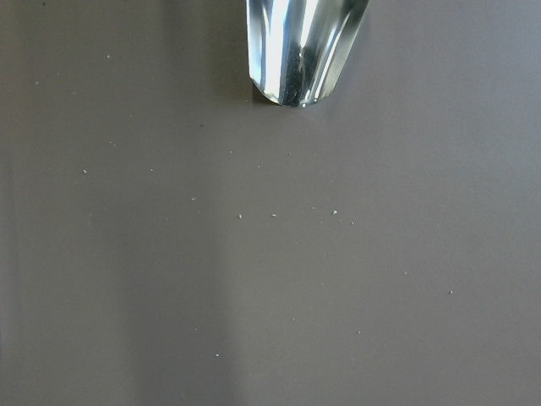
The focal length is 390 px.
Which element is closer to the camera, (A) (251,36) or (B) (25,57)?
(A) (251,36)

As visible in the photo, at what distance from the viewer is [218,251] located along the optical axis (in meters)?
0.336

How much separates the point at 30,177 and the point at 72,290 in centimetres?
10.4

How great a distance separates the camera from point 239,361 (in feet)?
1.114

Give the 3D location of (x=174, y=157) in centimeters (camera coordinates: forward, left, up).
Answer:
(33.2, 8.2, 3.7)

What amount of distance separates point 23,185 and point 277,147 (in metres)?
0.221

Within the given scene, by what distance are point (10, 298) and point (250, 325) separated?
0.210m

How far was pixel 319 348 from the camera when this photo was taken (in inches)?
13.32

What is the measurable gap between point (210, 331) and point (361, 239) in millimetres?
152

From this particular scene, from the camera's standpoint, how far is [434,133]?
329 mm

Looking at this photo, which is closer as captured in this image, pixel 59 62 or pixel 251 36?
pixel 251 36

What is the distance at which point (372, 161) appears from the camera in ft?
1.086

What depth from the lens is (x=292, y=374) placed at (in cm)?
33.9

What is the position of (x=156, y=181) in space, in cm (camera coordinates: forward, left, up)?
(33.4, 9.8, 1.7)

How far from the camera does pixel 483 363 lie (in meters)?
0.337

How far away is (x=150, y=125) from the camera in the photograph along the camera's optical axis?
1.087 feet

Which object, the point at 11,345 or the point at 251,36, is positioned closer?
the point at 251,36

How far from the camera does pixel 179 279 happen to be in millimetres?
337

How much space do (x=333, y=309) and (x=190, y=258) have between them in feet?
0.428

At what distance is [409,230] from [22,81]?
1.157 ft

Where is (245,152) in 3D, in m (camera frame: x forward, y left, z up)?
(0.332, 0.022, 0.042)
